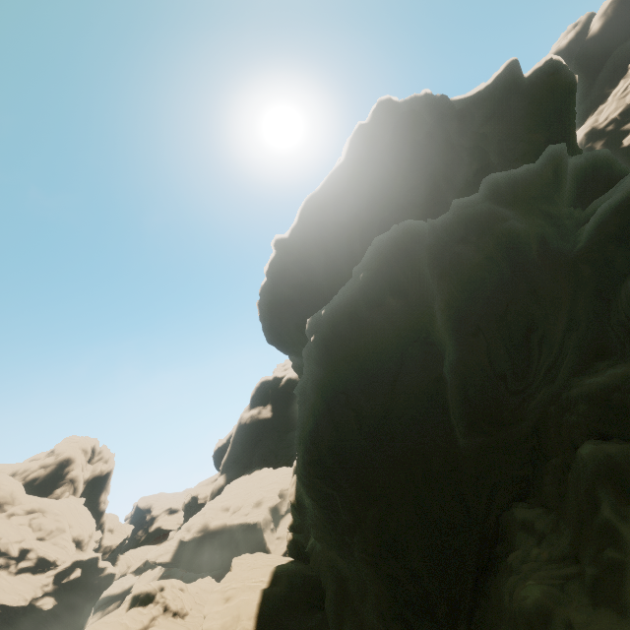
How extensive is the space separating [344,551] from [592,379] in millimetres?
14947

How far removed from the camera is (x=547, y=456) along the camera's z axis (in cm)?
1350

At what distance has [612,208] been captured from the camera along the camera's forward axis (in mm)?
12086

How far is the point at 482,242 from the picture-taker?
14.2m

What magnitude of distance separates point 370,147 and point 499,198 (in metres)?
22.6

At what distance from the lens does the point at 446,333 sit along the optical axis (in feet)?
44.4

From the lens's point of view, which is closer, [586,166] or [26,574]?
[586,166]

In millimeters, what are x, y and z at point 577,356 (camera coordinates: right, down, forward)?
(11640, 1856, 13977)

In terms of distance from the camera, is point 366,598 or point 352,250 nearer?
point 366,598

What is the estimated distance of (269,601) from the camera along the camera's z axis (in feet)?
77.5

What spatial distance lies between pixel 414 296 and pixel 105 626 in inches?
1848

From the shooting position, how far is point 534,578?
29.5 feet

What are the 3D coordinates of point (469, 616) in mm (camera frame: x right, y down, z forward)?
(6832, 13379, 13969)

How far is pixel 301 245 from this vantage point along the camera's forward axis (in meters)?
41.5

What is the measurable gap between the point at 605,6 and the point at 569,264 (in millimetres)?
105234

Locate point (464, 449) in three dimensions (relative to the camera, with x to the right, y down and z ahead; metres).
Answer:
(6.49, 5.85, 13.71)

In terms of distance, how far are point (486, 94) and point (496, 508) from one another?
4285 cm

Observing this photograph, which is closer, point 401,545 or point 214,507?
point 401,545

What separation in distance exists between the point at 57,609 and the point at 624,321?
3500 inches

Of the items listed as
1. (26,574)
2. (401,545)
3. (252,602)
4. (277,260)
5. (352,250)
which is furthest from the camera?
(26,574)

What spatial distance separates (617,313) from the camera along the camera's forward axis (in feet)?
40.8

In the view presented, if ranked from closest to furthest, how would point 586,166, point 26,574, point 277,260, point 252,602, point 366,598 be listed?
point 366,598 → point 586,166 → point 252,602 → point 277,260 → point 26,574

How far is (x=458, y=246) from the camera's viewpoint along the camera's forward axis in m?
14.2
